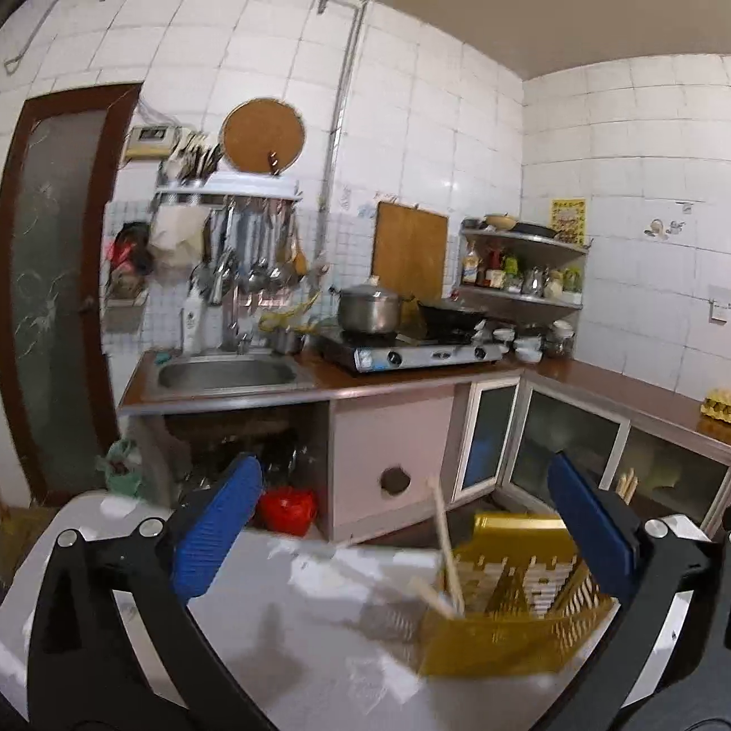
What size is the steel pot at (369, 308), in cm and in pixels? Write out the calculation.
Physical size ≈ 23.1 cm
Edge pixels: (338, 307), (401, 307)
Apparent size = 401 − 338 = 63 px
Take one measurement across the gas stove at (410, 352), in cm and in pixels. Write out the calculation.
Physical size ≈ 77.7 cm
Edge pixels: (317, 348), (501, 357)
Apparent size = √((501 − 317)² + (357 − 348)²) = 184 px
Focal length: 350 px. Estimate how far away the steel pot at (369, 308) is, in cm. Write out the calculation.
Depth = focal length × physical size ÷ apparent size = 350 × 23.1 ÷ 63 = 128.3 cm
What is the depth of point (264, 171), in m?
1.200
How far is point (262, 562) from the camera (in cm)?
35.0
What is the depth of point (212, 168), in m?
1.057
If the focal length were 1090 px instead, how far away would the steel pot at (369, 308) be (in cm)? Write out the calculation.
Depth = focal length × physical size ÷ apparent size = 1090 × 23.1 ÷ 63 = 399.7 cm
